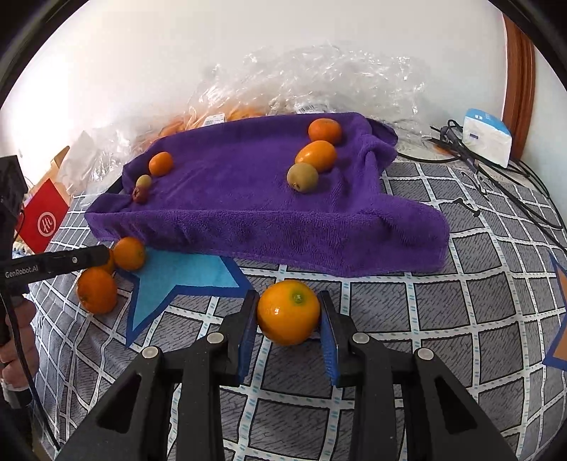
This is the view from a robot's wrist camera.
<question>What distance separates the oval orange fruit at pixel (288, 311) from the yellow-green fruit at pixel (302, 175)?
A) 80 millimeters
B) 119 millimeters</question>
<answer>B</answer>
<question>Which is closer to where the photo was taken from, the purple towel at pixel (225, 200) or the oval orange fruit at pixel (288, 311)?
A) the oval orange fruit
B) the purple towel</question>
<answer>A</answer>
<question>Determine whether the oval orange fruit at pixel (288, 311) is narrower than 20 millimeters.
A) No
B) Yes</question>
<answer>A</answer>
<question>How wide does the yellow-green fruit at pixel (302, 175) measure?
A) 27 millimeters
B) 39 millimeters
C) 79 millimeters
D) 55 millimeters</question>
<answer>A</answer>
